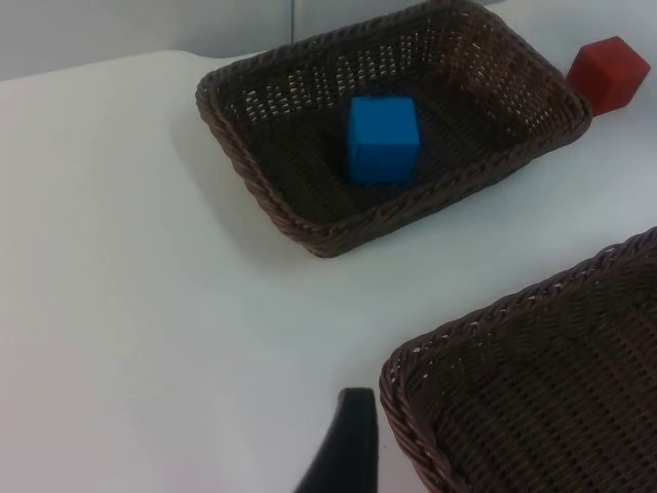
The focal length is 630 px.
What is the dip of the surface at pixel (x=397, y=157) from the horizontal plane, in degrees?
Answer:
86
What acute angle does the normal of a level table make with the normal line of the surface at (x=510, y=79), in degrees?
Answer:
61
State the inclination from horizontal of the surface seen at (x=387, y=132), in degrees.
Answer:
2
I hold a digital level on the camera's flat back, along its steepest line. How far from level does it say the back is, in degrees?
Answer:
35
